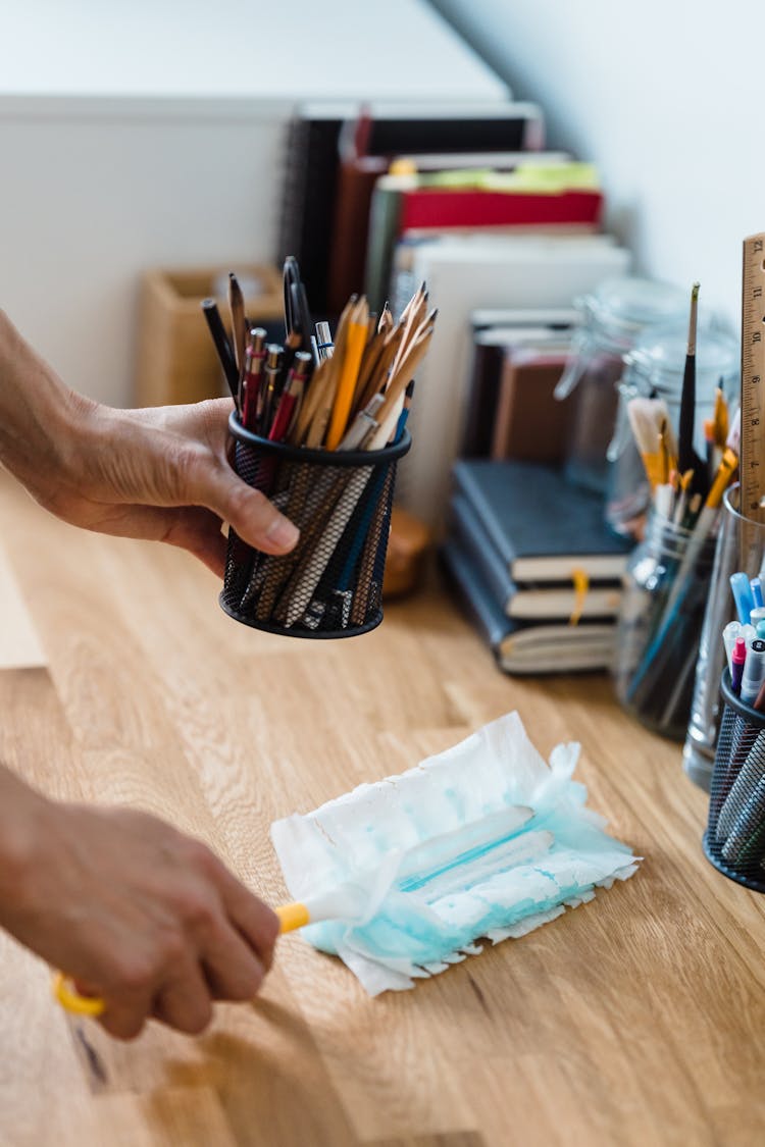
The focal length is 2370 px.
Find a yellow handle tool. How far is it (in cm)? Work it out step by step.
Pixel: (99, 1005)
Edges: (60, 1002), (307, 910)
Size in pixels = √((307 - 60)² + (1002 - 910)²) = 264 px
Actual size ≈ 12.8 cm
Depth = focal length · actual size / size in pixels = 2370 · 12.8 / 264 = 114.9 cm
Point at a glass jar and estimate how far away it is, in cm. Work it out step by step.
Pixel: (661, 625)
Edges: (654, 731), (670, 520)
Size in pixels = √((670 - 654)² + (731 - 520)²) = 212 px
Actual size ≈ 13.1 cm
Depth = focal length · actual size / size in pixels = 2370 · 13.1 / 212 = 146.4 cm
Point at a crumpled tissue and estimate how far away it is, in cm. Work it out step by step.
Pixel: (450, 856)
Edges: (295, 898), (595, 813)
Size in pixels = √((595 - 295)² + (898 - 813)²) = 312 px
Actual size ≈ 17.0 cm
Depth = focal length · actual size / size in pixels = 2370 · 17.0 / 312 = 129.1 cm
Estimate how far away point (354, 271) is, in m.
1.746
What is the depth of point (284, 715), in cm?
145.8
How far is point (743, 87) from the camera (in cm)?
151.9
